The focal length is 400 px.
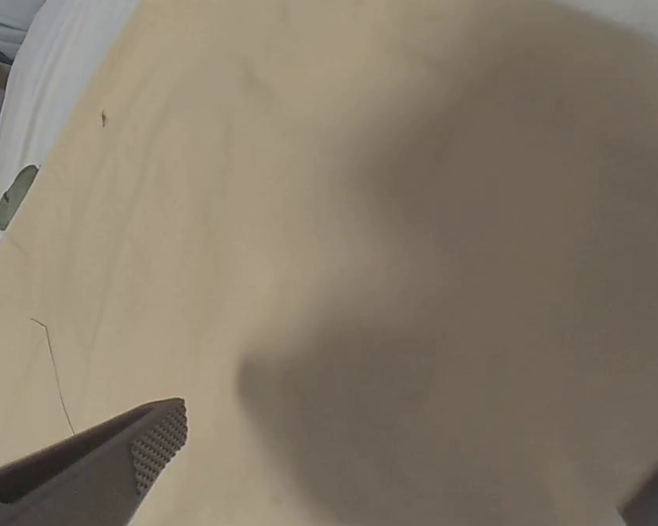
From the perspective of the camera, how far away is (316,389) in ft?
0.34

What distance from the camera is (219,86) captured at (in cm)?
13.9

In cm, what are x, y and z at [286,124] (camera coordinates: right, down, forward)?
(-1.3, -4.1, 11.7)

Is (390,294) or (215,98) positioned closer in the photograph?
(390,294)

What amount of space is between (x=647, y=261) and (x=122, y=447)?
10.4 centimetres

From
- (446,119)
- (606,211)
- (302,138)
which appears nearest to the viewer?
(606,211)

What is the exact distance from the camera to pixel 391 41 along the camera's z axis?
0.316 ft

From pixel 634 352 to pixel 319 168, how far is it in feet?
0.28

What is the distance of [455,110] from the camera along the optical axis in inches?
3.35

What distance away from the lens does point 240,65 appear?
0.13m

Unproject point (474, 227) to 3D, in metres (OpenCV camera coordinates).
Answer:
(0.030, -0.007, 0.081)

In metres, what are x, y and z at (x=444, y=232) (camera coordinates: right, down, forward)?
(0.025, -0.006, 0.086)

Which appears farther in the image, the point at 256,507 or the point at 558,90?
the point at 256,507

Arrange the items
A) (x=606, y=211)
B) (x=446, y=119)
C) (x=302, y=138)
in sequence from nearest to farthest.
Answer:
(x=606, y=211) → (x=446, y=119) → (x=302, y=138)

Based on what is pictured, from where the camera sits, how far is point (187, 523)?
0.445ft

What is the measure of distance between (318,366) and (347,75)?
79 mm

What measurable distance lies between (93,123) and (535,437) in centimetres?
24.2

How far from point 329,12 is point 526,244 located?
9.2 cm

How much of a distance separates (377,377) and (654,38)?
0.09 meters

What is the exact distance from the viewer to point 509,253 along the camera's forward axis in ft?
0.25

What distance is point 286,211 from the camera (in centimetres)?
11.5

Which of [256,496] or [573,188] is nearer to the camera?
[573,188]

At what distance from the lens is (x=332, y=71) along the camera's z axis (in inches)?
4.26
